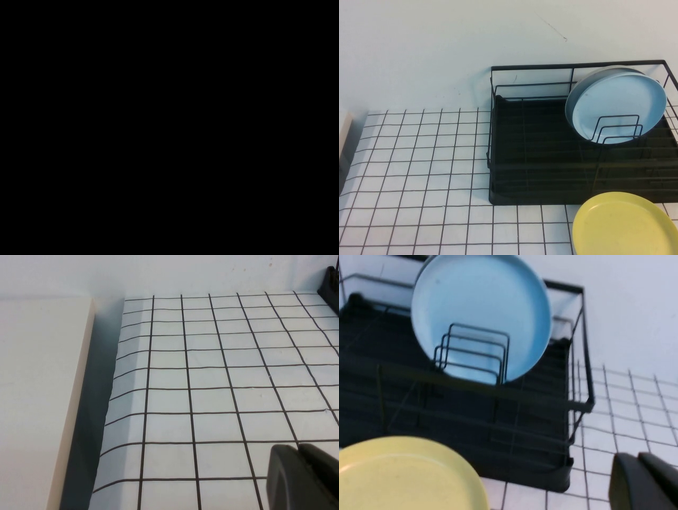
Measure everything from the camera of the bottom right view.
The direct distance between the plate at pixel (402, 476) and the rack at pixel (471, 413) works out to 0.132 metres.
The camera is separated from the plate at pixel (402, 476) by 0.363 metres.
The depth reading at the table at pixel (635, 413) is 0.545 metres.
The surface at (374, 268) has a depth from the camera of 0.594 metres.
